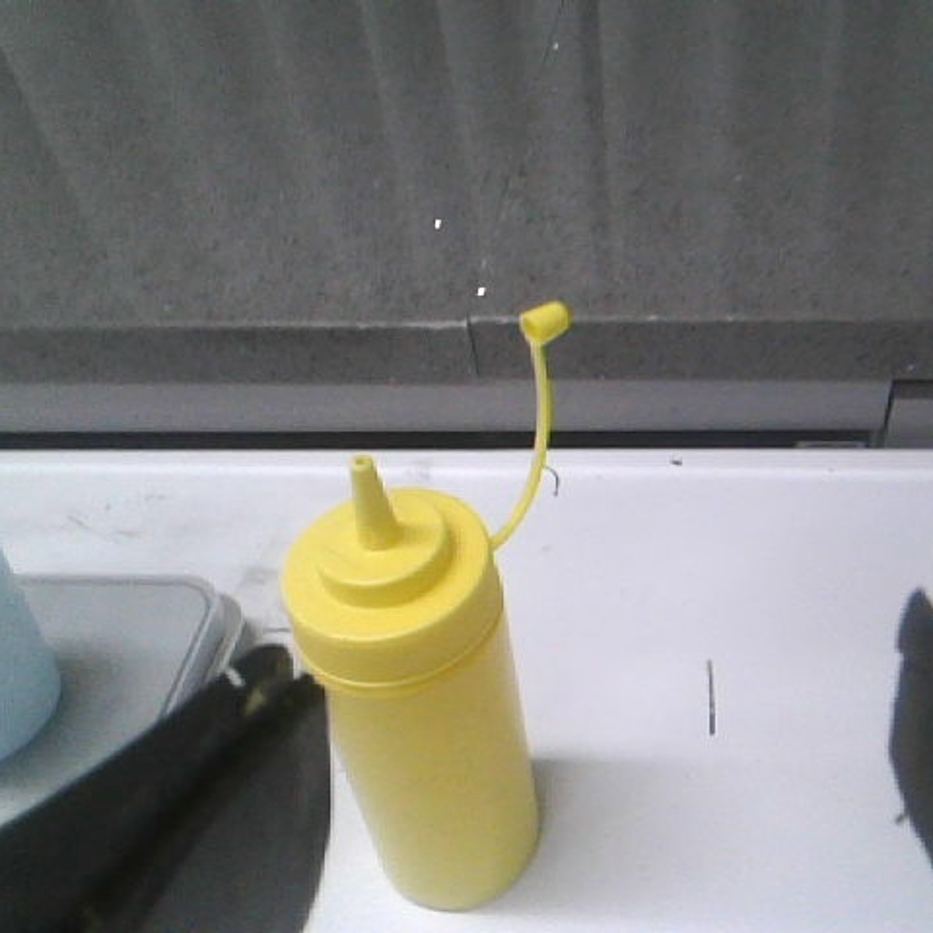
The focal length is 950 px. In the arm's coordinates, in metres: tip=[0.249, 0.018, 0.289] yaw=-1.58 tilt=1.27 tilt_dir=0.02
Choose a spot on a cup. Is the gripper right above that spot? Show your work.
Cup: pixel (12, 669)
Going straight down, the gripper lands: below the picture
Error right in the picture ≈ -0.224 m
Error up in the picture ≈ 0.152 m
Picture right, in the arm's axes = (cos(yaw), sin(yaw)) = (cos(-1.58), sin(-1.58)) = (-0.009, -1.000)
Picture up, in the arm's axes = (-sin(yaw), cos(yaw)) = (1.000, -0.009)
Move = error right · picture right + error up · picture up = -0.224 · (-0.009, -1.000) + 0.152 · (1.000, -0.009) = (0.154, 0.223) m
Target = tip + move = (0.249, 0.018) + (0.154, 0.223) = (0.403, 0.241) m
Length of the move = √(0.154² + 0.223²) = 0.271 m
Lined up (within 0.02 m)? 0.271 ≥ 0.02, so no
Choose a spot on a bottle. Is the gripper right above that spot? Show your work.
Bottle: pixel (391, 587)
Going straight down, the gripper lands: below the picture
Error right in the picture ≈ -0.063 m
Error up in the picture ≈ 0.107 m
Picture right, in the arm's axes = (cos(yaw), sin(yaw)) = (cos(-1.58), sin(-1.58)) = (-0.009, -1.000)
Picture up, in the arm's axes = (-sin(yaw), cos(yaw)) = (1.000, -0.009)
Move = error right · picture right + error up · picture up = -0.063 · (-0.009, -1.000) + 0.107 · (1.000, -0.009) = (0.108, 0.062) m
Target = tip + move = (0.249, 0.018) + (0.108, 0.062) = (0.357, 0.080) m
Length of the move = √(0.108² + 0.062²) = 0.125 m
Lined up (within 0.02 m)? 0.125 ≥ 0.02, so no
